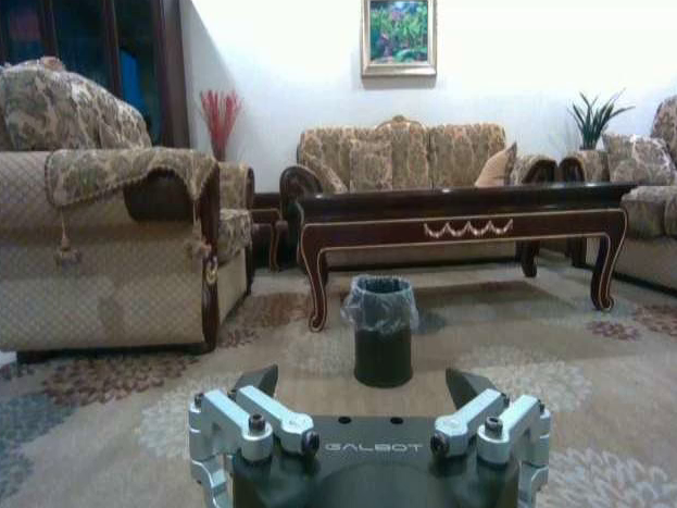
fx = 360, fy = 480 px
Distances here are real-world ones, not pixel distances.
Distance (the point at (182,17), the point at (249,171)):
198 cm
nearer to lens (the point at (559,206) / the point at (249,171)):
the point at (559,206)
distance camera to the point at (298,116):
355 cm
the point at (546,281) z-depth:
233 cm
the point at (513,120) depth:
360 cm
the point at (486,351) observed depth:
142 cm
the point at (182,17) distance from lens:
342 cm
